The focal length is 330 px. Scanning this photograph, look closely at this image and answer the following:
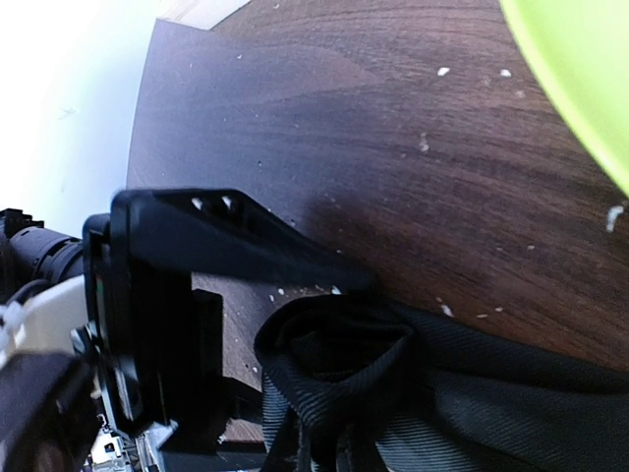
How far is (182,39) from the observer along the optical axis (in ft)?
1.066

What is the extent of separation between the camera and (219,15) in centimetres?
22.0

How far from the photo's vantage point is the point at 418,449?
9.1cm

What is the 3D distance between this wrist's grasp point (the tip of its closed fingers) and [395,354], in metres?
0.028

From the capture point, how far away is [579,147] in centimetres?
6.4

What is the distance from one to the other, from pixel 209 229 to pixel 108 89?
672mm

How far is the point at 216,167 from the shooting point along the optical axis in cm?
22.3

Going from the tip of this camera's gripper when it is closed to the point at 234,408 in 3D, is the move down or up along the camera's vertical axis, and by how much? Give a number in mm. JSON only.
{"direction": "down", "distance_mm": 34}

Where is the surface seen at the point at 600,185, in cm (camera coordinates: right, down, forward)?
(6.8, -1.2, 6.0)

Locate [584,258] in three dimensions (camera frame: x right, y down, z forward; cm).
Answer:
(6.5, 0.6, 6.4)

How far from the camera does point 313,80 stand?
0.468ft

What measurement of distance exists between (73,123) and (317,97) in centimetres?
66.0

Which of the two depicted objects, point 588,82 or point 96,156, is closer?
point 588,82

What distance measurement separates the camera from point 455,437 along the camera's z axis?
0.084 m

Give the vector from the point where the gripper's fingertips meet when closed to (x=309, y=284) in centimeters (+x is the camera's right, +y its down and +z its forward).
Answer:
(-0.5, -3.9, 0.8)

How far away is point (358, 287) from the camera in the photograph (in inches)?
4.09

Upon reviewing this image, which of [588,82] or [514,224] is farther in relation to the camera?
[514,224]

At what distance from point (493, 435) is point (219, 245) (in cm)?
9.8

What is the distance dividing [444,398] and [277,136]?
13.9cm

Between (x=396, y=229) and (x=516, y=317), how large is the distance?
0.049m

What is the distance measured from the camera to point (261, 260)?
0.097 meters

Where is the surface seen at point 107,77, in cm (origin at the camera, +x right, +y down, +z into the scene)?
(-43.3, -32.0, 53.5)

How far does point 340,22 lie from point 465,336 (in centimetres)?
13.5

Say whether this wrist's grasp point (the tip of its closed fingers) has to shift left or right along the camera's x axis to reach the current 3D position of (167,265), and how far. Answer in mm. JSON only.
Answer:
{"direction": "left", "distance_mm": 49}

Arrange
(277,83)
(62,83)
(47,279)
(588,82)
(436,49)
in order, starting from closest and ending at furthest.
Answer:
1. (588,82)
2. (436,49)
3. (47,279)
4. (277,83)
5. (62,83)

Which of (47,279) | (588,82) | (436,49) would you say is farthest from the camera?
(47,279)

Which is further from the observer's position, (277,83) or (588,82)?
(277,83)
